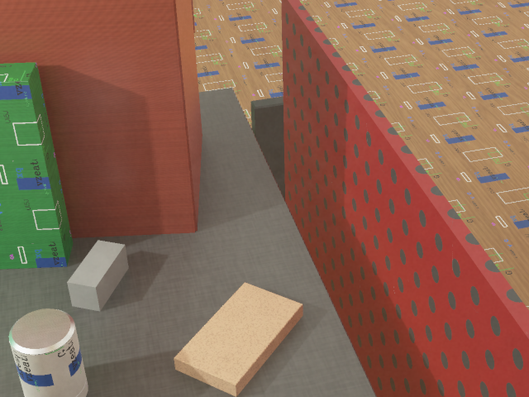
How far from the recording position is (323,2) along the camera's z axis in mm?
4163

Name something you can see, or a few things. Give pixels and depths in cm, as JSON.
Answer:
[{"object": "block", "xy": [97, 275], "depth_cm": 115.3}]

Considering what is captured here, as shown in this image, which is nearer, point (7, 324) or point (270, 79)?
point (7, 324)

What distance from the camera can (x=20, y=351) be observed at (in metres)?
0.95

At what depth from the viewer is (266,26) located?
155.56 inches

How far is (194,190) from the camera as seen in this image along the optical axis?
1279mm

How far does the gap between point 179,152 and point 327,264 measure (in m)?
0.48

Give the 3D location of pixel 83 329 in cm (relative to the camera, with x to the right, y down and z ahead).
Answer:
(-23.8, 17.2, 113.0)

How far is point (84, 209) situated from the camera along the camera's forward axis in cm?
126.4

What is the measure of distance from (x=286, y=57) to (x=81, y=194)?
56.9cm

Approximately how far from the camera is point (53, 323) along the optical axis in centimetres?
98.0

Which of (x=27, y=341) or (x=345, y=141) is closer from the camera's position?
(x=27, y=341)

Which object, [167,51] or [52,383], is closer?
[52,383]

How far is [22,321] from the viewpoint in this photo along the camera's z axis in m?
0.98

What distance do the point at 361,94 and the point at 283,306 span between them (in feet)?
1.13

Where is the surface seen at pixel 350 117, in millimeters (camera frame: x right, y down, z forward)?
(130, -124, 1303)

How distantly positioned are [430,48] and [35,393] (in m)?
3.03

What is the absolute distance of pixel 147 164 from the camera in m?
1.22
